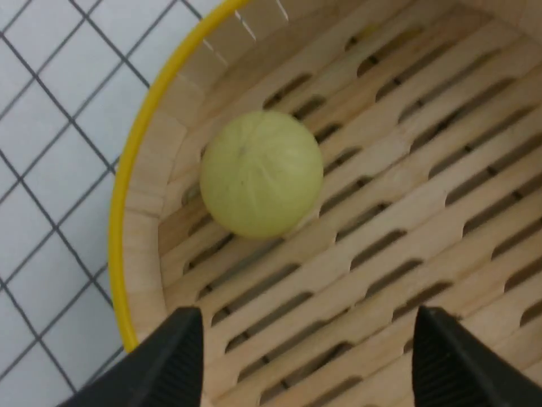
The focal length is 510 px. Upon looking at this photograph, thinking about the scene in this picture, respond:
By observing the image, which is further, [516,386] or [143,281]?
[143,281]

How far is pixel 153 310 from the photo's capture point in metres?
0.245

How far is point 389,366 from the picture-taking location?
22.3cm

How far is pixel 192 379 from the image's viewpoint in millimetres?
105

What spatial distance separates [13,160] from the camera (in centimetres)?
32.8

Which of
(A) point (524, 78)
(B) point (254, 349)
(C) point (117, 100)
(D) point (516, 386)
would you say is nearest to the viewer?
(D) point (516, 386)

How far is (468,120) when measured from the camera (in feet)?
0.742

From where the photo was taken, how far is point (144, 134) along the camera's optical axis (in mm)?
237

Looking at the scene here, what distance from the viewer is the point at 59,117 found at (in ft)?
1.060

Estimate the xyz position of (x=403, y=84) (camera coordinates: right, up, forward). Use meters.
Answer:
(0.061, 0.055, 0.234)

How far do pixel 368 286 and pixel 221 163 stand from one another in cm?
8.7

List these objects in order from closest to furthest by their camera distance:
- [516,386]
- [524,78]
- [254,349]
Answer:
[516,386] < [524,78] < [254,349]

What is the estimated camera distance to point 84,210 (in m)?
0.308

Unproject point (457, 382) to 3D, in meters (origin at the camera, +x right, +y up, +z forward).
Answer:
(0.032, -0.031, 0.088)

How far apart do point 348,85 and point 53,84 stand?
193 millimetres

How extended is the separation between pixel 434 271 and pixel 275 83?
11.6 centimetres

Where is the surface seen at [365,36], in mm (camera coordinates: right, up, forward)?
(43, 76, 234)

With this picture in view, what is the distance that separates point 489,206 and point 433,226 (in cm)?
2.5

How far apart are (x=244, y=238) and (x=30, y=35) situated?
210 mm

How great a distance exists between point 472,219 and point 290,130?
90 mm

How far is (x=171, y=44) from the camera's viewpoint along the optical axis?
12.13 inches

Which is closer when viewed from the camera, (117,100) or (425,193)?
(425,193)

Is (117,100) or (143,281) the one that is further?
(117,100)
